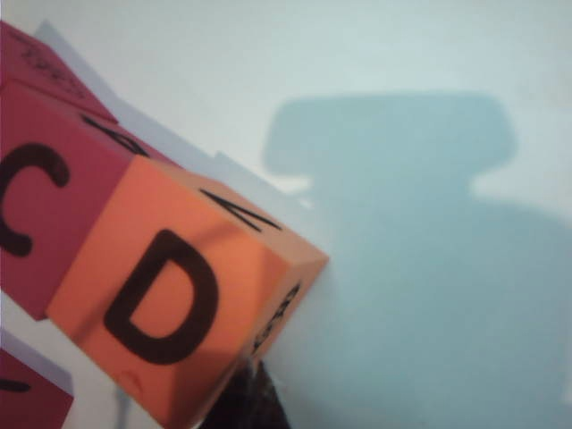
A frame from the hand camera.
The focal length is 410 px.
In camera coordinates, the spot at pixel (46, 34) has a depth of 180 millimetres.
The spot at pixel (475, 297) is at a depth of 134 millimetres.
The camera's distance to the spot at pixel (512, 92) comes out to 135 millimetres.
The spot at pixel (19, 253) has a depth from the camera of 113 millimetres.
Weighing the spot at pixel (249, 393) against the spot at pixel (559, 329) for camera distance, the nearer is the spot at pixel (249, 393).
The estimated distance from the spot at pixel (256, 283) to the spot at pixel (46, 34) is 163 millimetres.
In camera coordinates, the spot at pixel (256, 283) has a depth of 95 millimetres.
